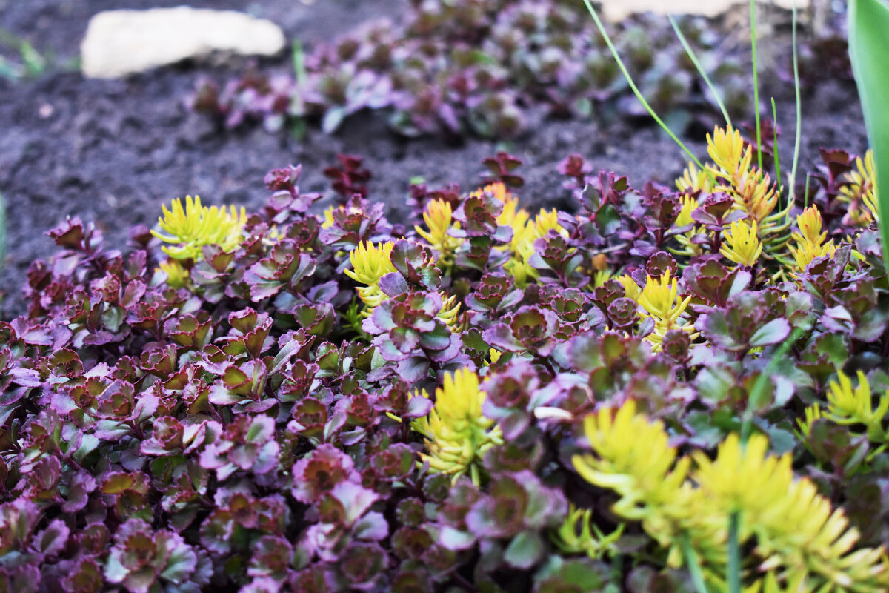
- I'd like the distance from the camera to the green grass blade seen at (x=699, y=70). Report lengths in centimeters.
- About 41 cm.
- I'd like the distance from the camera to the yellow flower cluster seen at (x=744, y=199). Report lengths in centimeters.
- About 40 cm.
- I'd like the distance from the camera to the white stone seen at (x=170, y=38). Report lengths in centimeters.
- About 81 cm.
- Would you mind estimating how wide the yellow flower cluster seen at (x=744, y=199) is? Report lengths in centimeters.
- About 5 cm.
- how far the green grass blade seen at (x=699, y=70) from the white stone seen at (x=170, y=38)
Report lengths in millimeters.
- About 556 mm.
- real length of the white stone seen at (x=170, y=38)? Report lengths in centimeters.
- About 18 cm.
